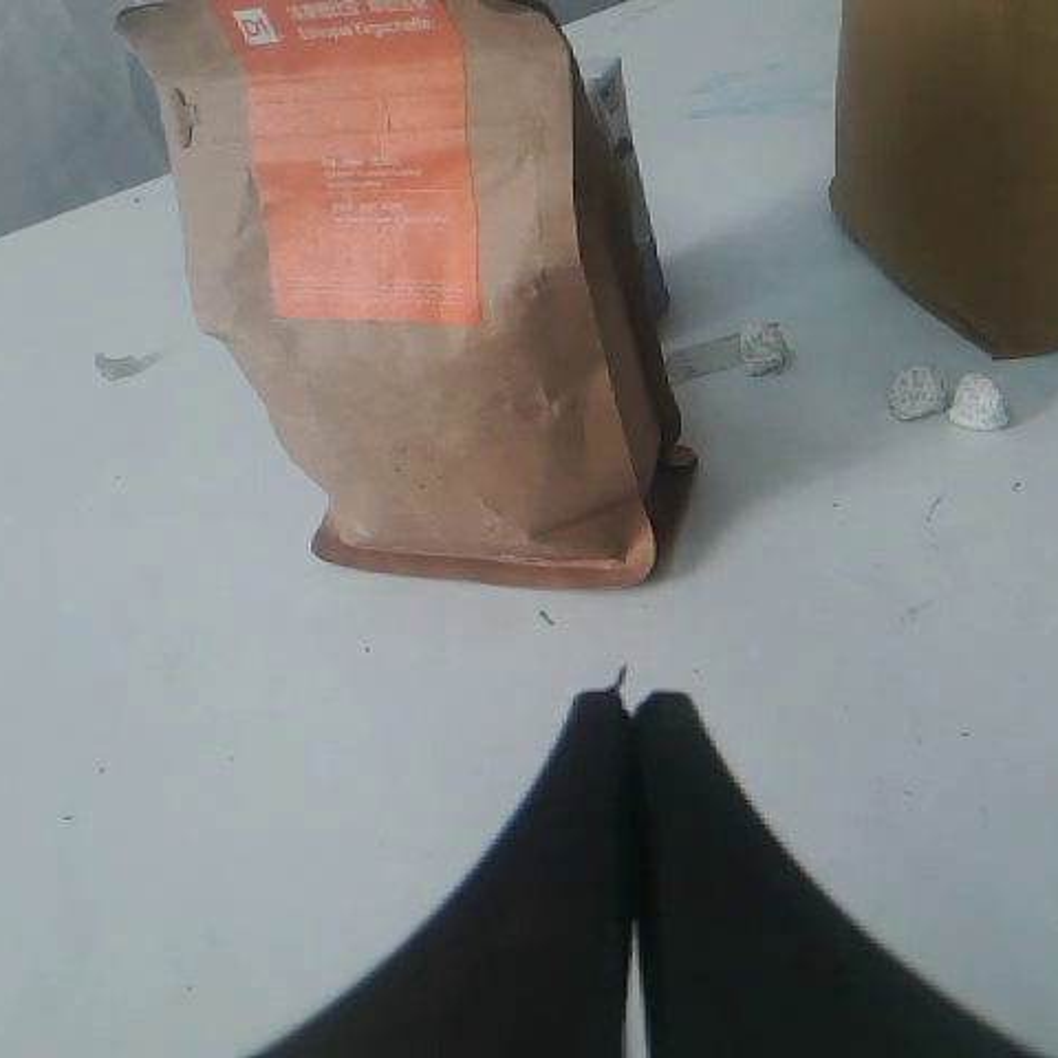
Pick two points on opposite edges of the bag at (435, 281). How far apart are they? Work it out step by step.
Actual span ~ 10.5 cm
Endpoints: (224, 339), (628, 229)
Span in the image = sqrt((628 - 224)**2 + (339 - 229)**2) = 419 px
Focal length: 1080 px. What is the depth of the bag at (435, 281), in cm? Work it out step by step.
Depth = focal length * actual span / span in the image = 1080 * 10.5 / 419 = 27.1 cm
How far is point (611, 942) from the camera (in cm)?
7.4
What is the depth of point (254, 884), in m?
0.270
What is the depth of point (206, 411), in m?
0.452
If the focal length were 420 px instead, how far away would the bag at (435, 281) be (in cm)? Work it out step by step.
Depth = focal length * actual span / span in the image = 420 * 10.5 / 419 = 10.5 cm
